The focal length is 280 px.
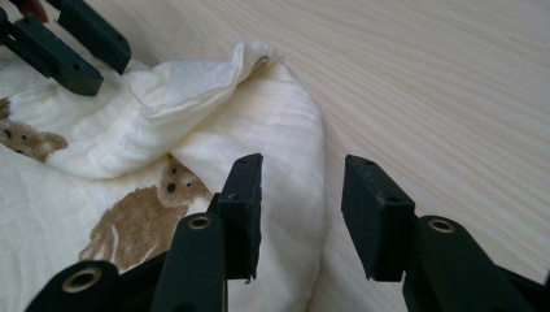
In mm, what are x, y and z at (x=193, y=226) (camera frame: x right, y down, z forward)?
(-19, 16, 65)

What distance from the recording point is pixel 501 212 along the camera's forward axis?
140 mm

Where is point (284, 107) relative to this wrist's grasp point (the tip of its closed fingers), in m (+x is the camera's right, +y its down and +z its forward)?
(-0.003, -0.033, 0.040)

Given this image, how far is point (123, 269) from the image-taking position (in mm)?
129

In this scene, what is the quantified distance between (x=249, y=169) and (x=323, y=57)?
157 millimetres

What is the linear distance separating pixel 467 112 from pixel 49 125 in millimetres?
246

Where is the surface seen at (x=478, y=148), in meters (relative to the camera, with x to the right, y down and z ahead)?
(0.118, -0.004, 0.162)

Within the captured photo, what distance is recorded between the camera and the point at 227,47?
223mm

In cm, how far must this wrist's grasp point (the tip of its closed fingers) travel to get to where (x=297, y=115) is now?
4.4

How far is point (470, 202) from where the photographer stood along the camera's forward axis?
0.144 metres

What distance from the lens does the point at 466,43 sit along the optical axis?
215 mm

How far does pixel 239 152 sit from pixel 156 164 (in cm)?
6.4

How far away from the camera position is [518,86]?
0.187 meters

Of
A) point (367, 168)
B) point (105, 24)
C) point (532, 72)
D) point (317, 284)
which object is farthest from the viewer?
point (532, 72)

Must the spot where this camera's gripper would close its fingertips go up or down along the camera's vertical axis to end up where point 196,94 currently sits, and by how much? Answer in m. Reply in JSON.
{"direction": "up", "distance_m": 0.036}

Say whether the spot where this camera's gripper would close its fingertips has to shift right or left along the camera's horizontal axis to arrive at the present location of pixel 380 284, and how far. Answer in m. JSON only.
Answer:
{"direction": "right", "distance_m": 0.038}

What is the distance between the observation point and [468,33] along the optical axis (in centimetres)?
22.2

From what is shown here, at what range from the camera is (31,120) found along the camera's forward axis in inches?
5.97

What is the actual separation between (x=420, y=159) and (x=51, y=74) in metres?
0.203

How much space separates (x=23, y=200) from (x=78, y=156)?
40 mm

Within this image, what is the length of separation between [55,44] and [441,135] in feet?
0.711

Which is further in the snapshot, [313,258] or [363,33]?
[363,33]

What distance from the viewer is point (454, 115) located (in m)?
0.176

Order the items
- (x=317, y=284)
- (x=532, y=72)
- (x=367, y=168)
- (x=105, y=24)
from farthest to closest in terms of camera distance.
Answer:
(x=532, y=72), (x=105, y=24), (x=317, y=284), (x=367, y=168)

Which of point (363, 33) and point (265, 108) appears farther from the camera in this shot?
point (363, 33)

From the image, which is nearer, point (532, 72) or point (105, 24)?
point (105, 24)

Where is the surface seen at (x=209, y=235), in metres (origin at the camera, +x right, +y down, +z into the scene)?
(-0.014, 0.017, 0.061)
